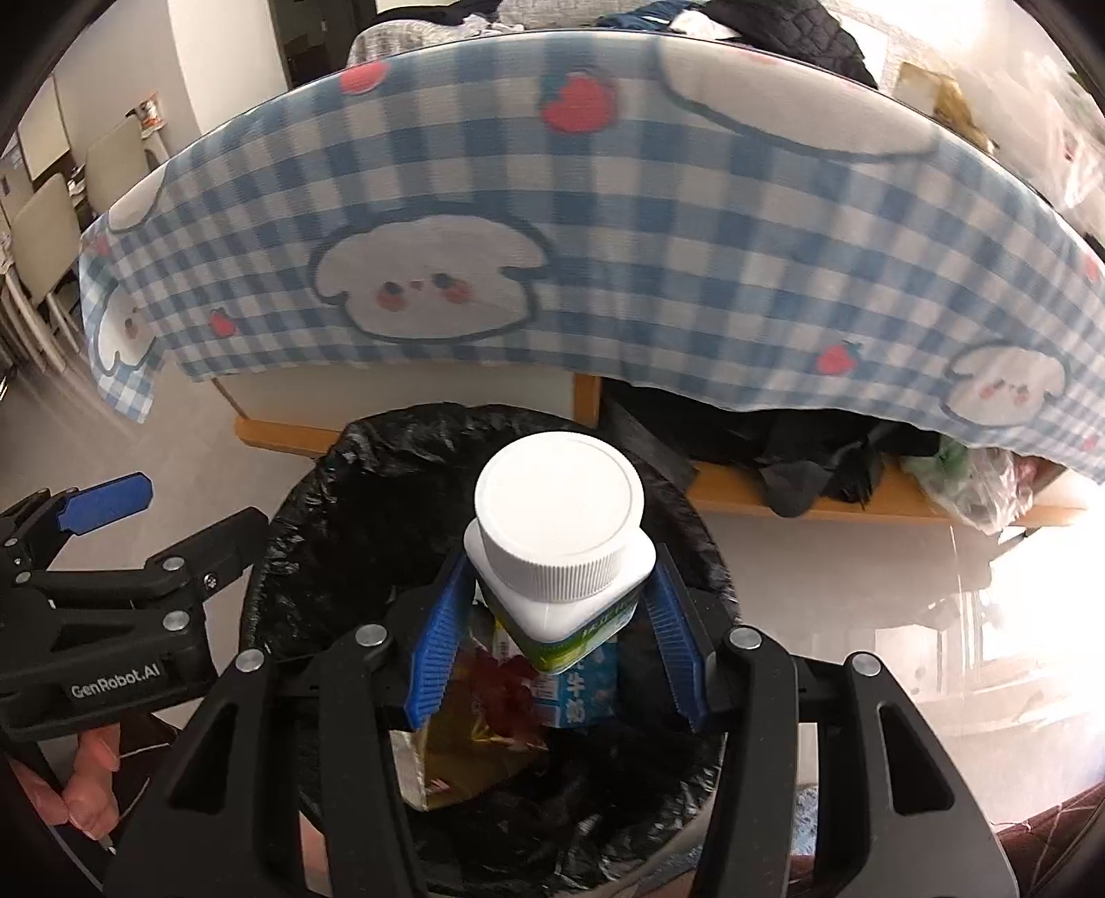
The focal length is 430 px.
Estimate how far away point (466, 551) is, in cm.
10.6
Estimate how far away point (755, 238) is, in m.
0.130
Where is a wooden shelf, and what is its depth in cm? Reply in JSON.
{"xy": [863, 504], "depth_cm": 30.2}
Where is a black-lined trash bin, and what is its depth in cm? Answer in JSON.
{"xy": [311, 525], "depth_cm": 22.9}
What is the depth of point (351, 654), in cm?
6.4
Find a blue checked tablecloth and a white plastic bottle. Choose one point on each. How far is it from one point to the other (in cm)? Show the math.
Blue checked tablecloth: pixel (690, 228), depth ≈ 13.3 cm
White plastic bottle: pixel (559, 539), depth ≈ 8.5 cm
Offset across the image ≈ 10.8 cm
Depth offset = 13.3 - 8.5 = 4.8 cm
Straight-line distance = √(offset across the image² + depth offset²) = √(10.8² + 4.8²) = 11.8 cm
